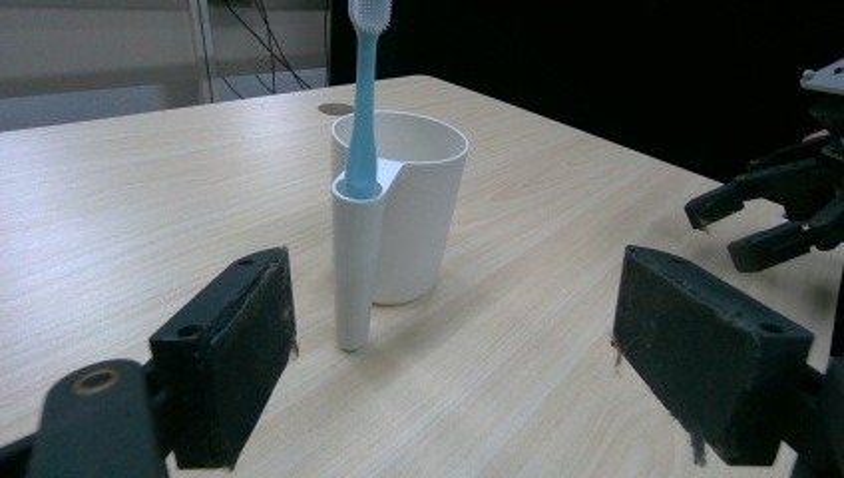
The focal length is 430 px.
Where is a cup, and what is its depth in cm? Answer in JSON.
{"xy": [417, 204], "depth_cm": 22.2}
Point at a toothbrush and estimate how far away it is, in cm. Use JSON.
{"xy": [359, 174], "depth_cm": 16.6}
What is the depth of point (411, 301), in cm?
26.9
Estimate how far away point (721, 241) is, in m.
0.386
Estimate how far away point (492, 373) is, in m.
0.231
